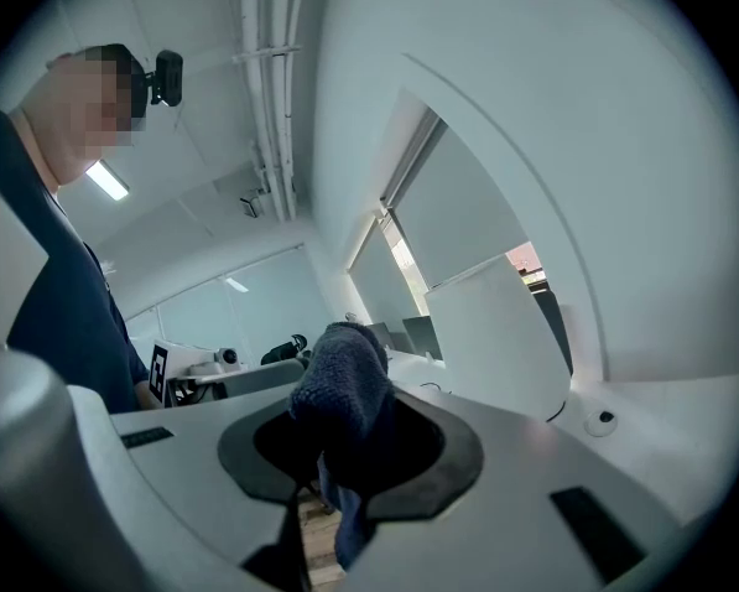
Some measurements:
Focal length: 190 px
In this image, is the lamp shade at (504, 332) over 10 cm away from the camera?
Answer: yes
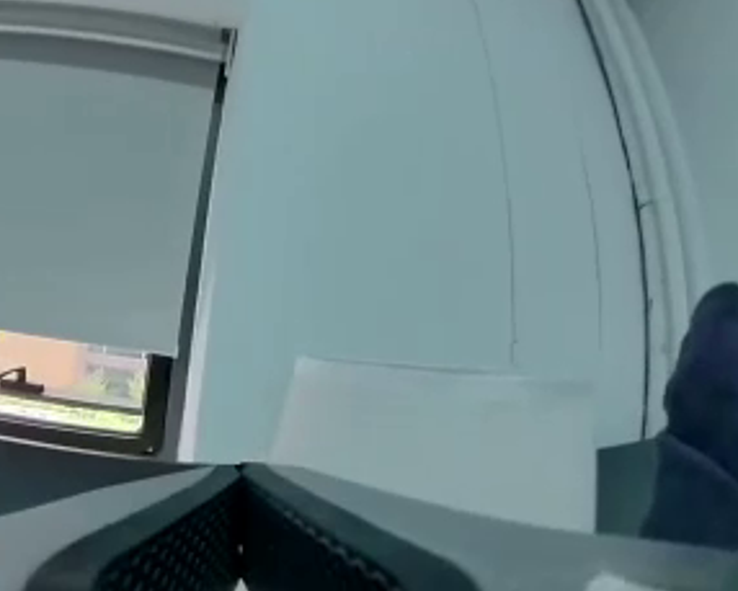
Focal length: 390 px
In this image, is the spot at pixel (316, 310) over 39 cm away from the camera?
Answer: yes
